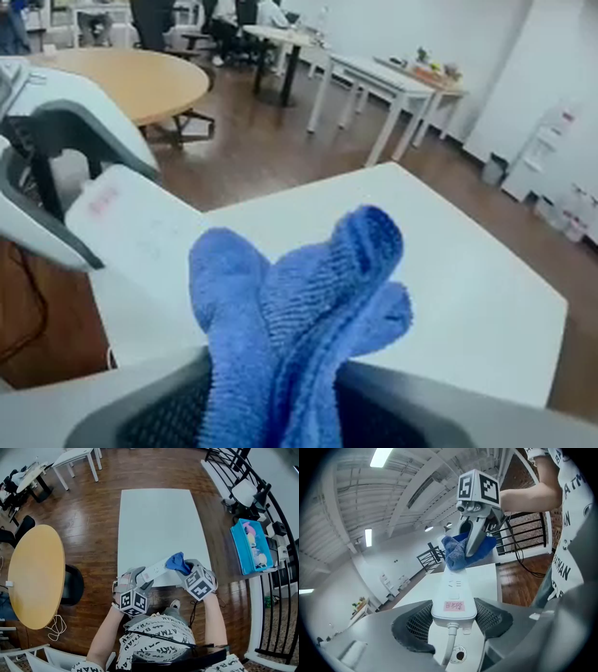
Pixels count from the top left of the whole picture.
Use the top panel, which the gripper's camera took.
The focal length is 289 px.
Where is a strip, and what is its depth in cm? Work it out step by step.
Location: (135, 223)
Edges: (119, 274), (170, 193)
Apparent size = √((170 - 119)² + (274 - 193)²) = 96 px
Physical size ≈ 5.4 cm
Distance from the camera = focal length × physical size / apparent size = 289 × 5.4 / 96 = 16.3 cm
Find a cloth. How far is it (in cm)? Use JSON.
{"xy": [280, 356], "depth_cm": 8.1}
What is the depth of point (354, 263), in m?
0.08
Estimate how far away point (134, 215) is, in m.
0.16
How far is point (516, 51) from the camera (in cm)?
241.3
